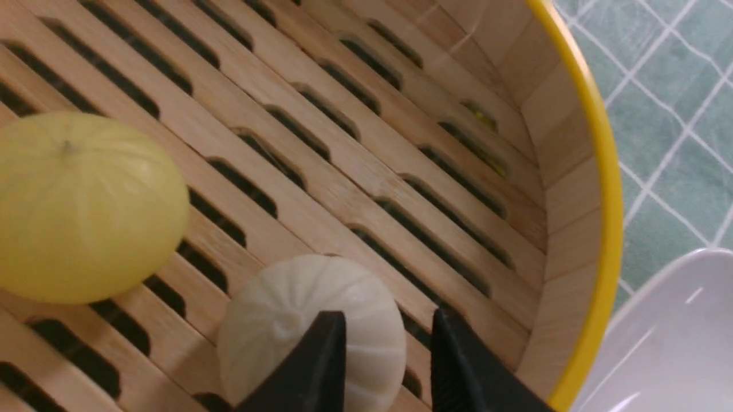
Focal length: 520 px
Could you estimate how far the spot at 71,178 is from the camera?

132 millimeters

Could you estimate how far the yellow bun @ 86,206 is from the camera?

132 millimeters

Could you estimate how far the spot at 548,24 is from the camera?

185 millimeters

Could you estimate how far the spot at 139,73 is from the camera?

183 millimeters

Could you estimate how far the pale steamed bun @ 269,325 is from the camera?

137 millimeters

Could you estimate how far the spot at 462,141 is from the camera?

212 millimeters

